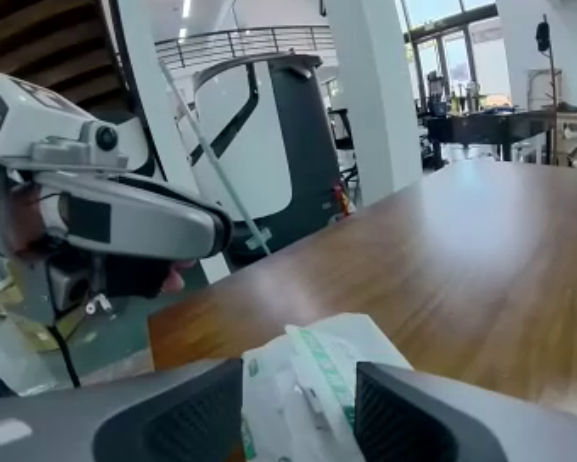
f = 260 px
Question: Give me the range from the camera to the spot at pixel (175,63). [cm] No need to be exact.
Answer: 513 centimetres.

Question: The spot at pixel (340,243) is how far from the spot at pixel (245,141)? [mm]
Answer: 976 millimetres.

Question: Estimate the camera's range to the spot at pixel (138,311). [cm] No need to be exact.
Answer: 127 centimetres.

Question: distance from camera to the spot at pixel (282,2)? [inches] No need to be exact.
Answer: 209 inches.

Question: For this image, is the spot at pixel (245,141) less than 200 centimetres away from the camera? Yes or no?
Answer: Yes.

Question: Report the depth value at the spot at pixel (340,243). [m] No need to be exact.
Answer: 0.43 metres.

